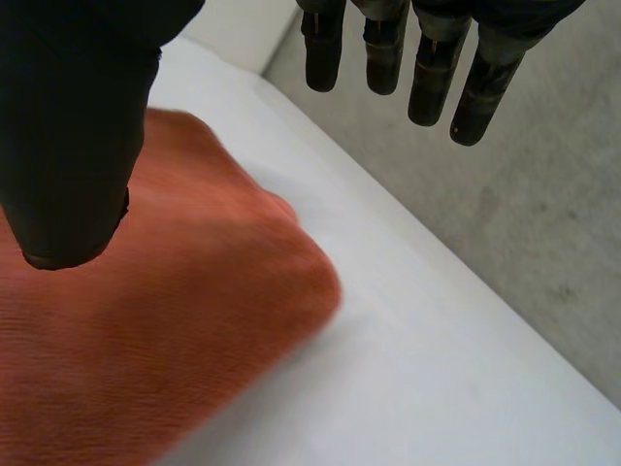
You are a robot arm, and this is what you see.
Query: Checking: how far is the spot at pixel (571, 438) from my camera right now? In cm, please. Leave out the unit.
Result: 37.7
Query: What's the range from the camera to the spot at pixel (190, 55)? In cm, please. Leave out the unit.
Result: 66.3
Query: What distance separates the spot at pixel (571, 438) from the spot at pixel (590, 302)? In cm, please. Leave out the unit.
Result: 26.8
